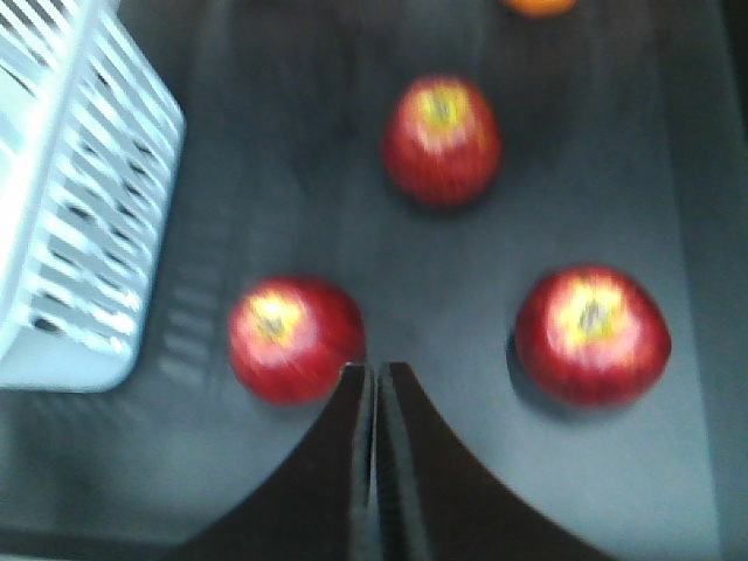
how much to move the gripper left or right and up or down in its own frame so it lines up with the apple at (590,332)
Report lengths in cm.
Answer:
right by 10.3, down by 5.8
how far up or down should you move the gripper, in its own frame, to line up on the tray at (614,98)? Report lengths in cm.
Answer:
up by 3.3
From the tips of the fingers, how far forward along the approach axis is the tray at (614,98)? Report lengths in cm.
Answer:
30.3
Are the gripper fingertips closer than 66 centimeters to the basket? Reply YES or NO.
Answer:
YES
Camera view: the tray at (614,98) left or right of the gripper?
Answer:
right
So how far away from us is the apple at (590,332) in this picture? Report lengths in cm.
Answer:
27.4
